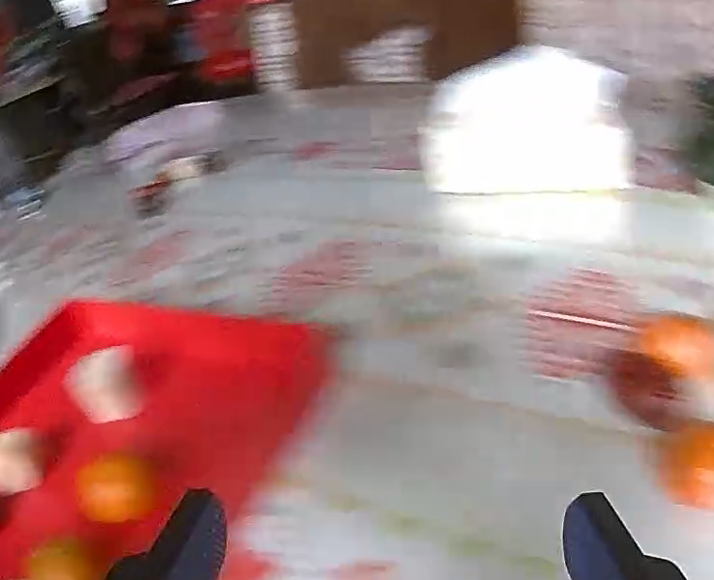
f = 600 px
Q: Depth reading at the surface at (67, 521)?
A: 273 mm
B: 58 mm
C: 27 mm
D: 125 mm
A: A
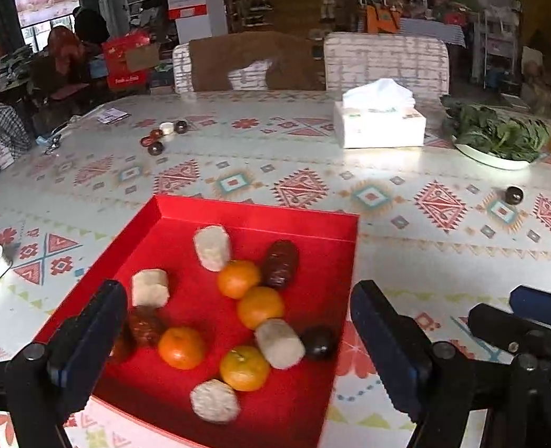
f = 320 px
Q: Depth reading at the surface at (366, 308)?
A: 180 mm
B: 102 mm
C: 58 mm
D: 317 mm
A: B
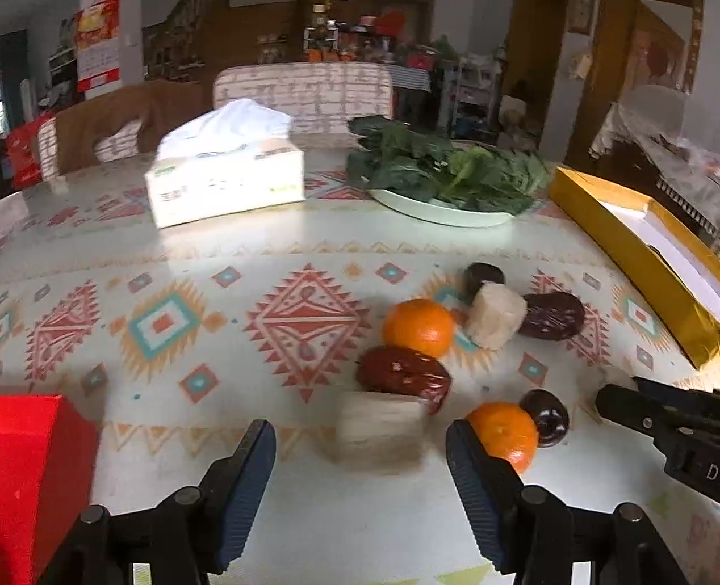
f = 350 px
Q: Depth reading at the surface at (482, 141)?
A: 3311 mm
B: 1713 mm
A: A
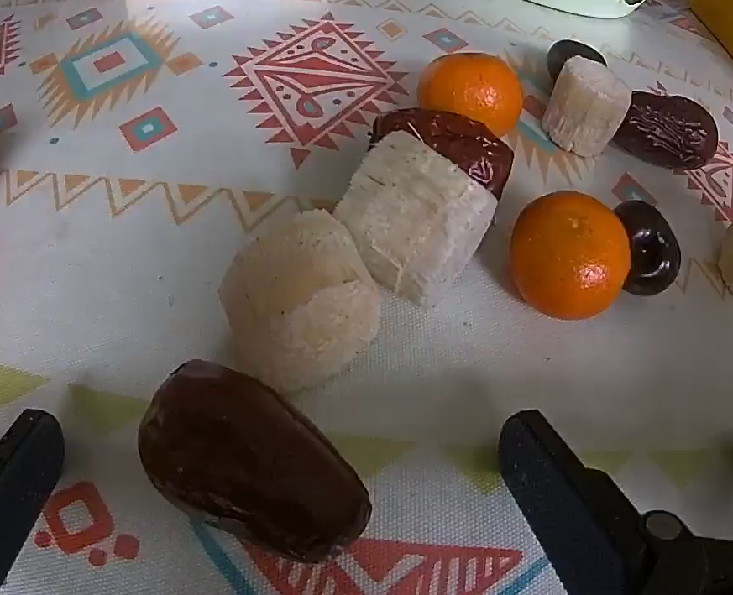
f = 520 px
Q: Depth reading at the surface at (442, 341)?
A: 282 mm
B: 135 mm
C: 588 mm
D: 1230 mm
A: B
